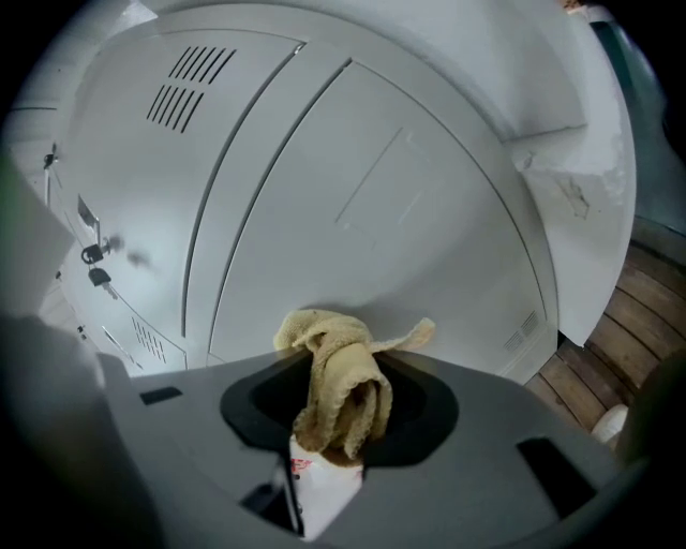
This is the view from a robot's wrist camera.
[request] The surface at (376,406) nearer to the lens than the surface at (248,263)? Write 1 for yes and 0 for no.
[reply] 1
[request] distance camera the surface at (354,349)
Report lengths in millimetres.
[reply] 86mm
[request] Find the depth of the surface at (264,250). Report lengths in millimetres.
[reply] 94mm
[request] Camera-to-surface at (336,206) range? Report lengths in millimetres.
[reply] 87mm
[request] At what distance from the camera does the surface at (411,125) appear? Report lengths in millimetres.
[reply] 69mm
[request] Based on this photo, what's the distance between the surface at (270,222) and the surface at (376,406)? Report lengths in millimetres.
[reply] 121mm
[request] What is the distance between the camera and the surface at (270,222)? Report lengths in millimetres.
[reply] 88mm
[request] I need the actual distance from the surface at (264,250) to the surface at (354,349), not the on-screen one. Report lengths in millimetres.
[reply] 80mm
